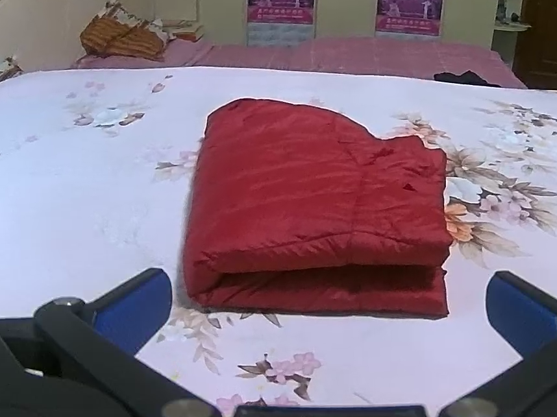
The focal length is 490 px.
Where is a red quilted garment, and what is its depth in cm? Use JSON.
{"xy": [317, 206], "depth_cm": 39.2}
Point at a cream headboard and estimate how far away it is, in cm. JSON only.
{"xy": [6, 5], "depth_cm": 120.1}
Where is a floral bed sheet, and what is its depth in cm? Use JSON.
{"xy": [19, 213], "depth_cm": 45.9}
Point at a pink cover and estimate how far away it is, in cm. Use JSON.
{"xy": [356, 54], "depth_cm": 209.8}
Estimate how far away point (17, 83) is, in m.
0.821
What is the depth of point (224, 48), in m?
2.258
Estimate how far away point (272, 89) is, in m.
0.847
